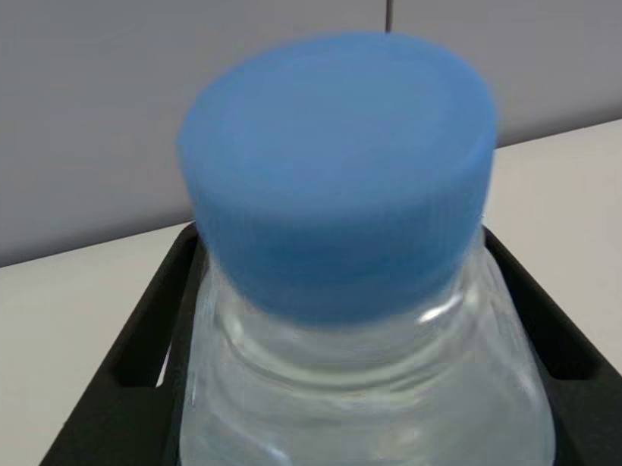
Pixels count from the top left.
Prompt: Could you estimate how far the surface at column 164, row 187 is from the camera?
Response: Approximately 11.5 inches.

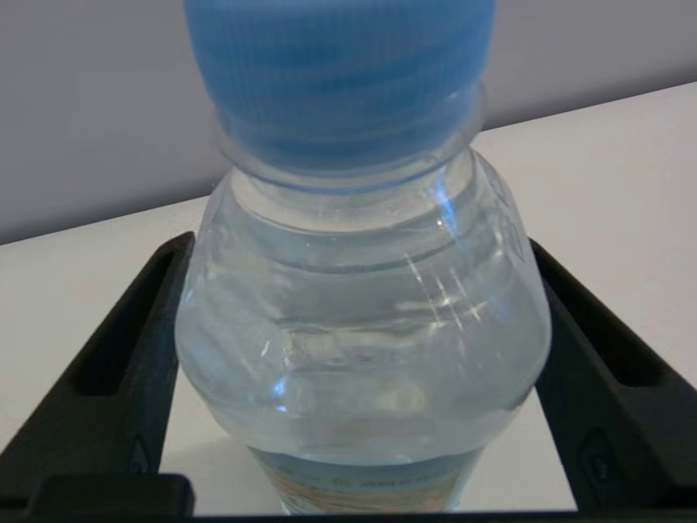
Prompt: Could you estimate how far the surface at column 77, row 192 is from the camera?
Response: Approximately 10.5 inches.

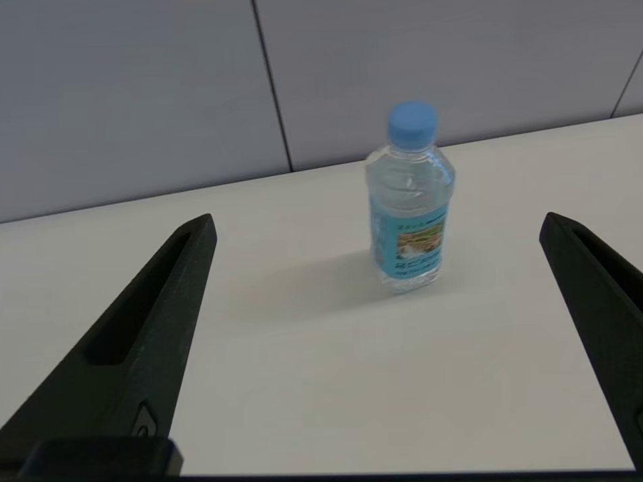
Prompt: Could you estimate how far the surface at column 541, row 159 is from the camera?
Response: Approximately 19.3 inches.

